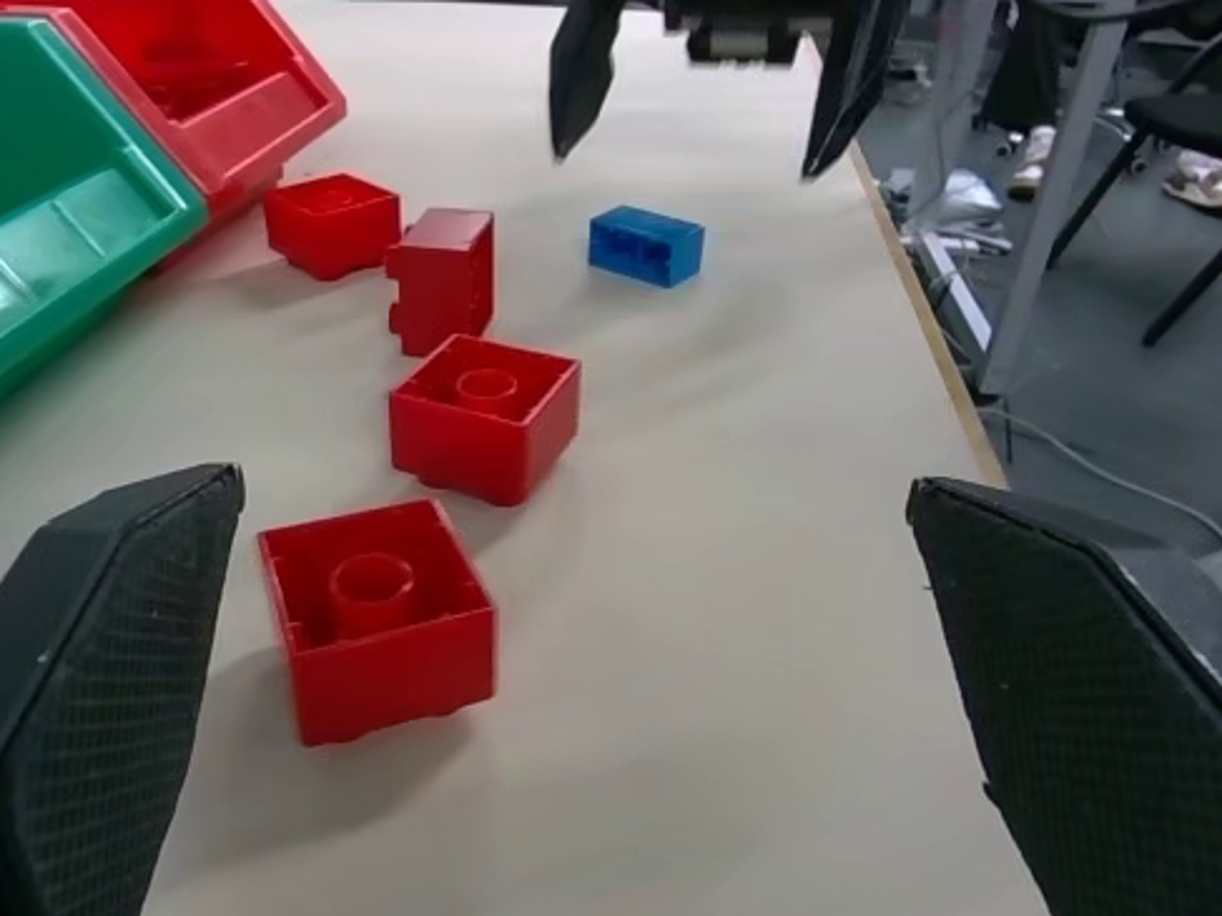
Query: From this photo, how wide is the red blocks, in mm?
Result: roughly 31mm
